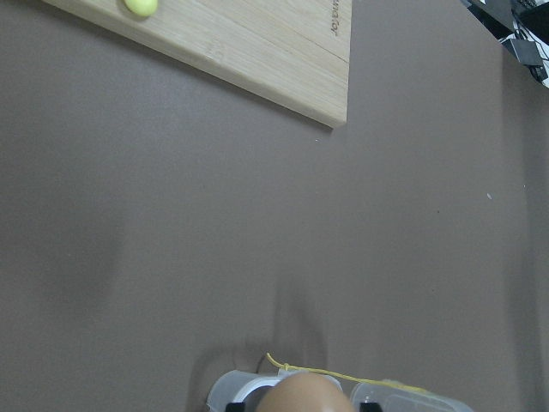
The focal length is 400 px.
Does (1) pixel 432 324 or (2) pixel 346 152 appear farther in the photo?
(1) pixel 432 324

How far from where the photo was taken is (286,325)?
32.7cm

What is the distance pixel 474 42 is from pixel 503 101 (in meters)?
0.117

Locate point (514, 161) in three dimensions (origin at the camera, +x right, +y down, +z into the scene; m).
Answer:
(0.399, -0.078, 0.664)

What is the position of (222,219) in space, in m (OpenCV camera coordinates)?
(-0.040, 0.008, 0.303)

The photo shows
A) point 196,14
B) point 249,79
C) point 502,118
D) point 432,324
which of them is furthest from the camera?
point 502,118

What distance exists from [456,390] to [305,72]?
402 millimetres

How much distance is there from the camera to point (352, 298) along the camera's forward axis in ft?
1.246

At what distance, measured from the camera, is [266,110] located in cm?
34.3

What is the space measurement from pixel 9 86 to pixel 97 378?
0.582 ft

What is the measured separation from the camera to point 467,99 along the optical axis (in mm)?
587

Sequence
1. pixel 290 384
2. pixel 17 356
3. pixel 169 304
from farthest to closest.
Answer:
1. pixel 169 304
2. pixel 17 356
3. pixel 290 384

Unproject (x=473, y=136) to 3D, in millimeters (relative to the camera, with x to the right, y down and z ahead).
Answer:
(289, -105, 582)

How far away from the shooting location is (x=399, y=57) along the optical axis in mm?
485

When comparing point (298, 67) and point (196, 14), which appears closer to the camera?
point (196, 14)

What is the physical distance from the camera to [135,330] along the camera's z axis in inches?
9.96

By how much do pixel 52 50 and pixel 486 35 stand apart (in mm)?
671

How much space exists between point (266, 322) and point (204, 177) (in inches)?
4.86

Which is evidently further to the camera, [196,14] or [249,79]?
[249,79]

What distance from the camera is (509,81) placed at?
2.289ft

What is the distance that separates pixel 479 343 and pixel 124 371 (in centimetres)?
45.6

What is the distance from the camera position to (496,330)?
1.804ft

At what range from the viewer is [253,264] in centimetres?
31.5
